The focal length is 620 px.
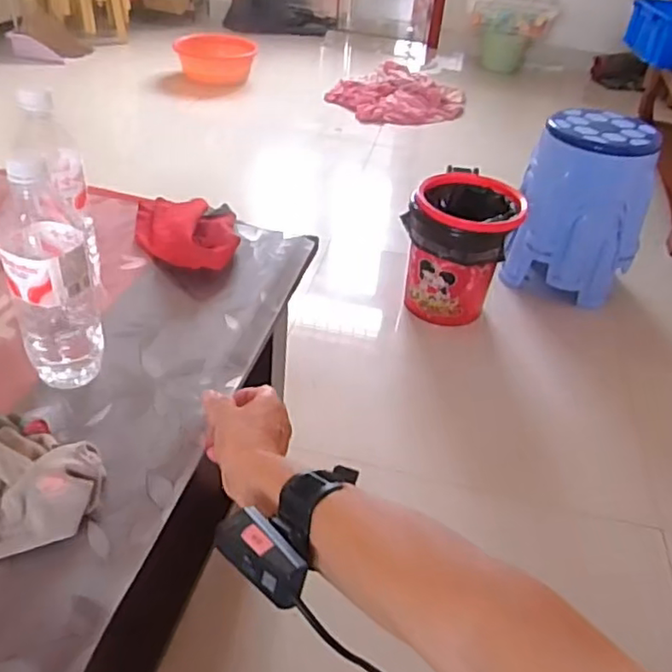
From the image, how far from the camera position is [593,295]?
1.73m

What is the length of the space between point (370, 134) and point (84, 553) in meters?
2.57

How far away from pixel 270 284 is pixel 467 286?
83.1cm

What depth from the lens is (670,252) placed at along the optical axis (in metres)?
2.00

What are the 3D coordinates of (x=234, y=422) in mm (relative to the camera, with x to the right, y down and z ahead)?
(-86, 74, 534)

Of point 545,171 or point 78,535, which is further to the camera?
point 545,171

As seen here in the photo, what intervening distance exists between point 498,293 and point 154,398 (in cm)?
129.7

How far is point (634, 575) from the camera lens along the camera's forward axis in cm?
102.1

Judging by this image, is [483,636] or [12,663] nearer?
[483,636]

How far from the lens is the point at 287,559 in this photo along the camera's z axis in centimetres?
40.3

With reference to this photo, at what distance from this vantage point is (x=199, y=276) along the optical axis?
790mm

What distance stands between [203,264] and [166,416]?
25.5cm

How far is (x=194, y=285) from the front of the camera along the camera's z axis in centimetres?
78.0

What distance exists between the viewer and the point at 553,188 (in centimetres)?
164.0

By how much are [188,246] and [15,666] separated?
504 millimetres

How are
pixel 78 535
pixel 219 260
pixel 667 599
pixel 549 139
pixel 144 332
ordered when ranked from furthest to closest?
pixel 549 139
pixel 667 599
pixel 219 260
pixel 144 332
pixel 78 535

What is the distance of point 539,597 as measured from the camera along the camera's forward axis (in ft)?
1.02

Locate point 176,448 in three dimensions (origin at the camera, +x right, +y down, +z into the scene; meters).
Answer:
(-0.146, 0.103, 0.572)

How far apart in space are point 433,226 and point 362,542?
1181 mm

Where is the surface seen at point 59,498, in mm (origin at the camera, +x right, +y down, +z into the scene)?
(-216, 127, 488)

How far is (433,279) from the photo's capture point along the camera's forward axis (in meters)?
1.53

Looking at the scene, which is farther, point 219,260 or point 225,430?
point 219,260

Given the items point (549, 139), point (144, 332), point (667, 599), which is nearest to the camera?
point (144, 332)
